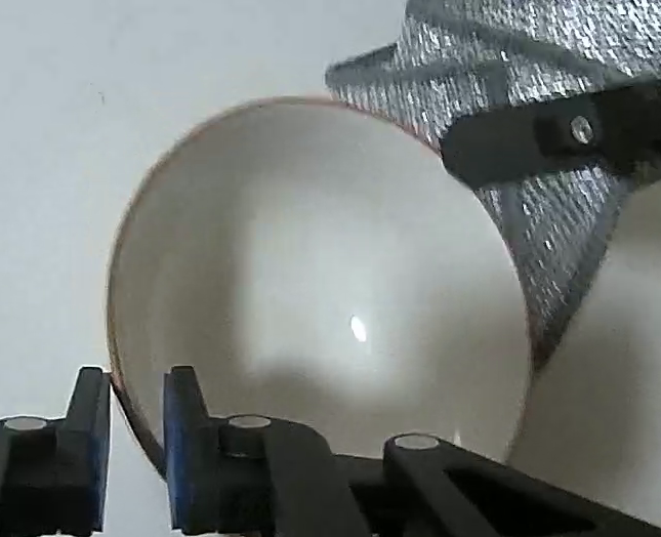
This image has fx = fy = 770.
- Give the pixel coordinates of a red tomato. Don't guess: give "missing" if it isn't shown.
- missing
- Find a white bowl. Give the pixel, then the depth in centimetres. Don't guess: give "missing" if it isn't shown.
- (317,277), 20.3 centimetres
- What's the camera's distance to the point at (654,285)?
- Approximately 34.1 centimetres.
